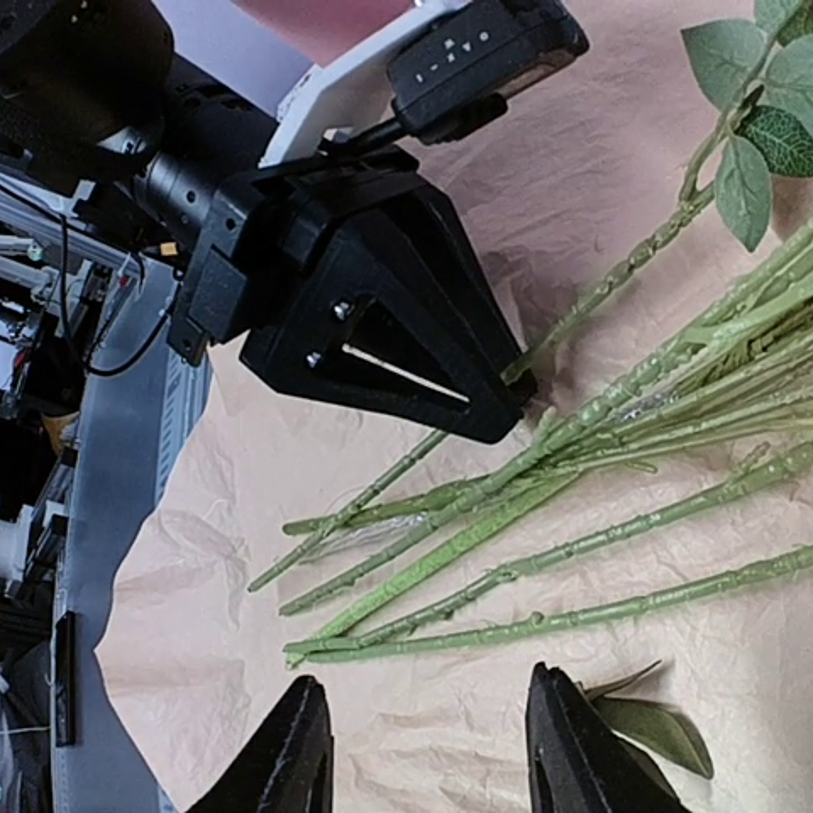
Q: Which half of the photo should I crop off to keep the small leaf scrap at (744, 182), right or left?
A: left
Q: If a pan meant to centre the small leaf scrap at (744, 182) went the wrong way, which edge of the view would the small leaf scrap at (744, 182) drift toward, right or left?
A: right
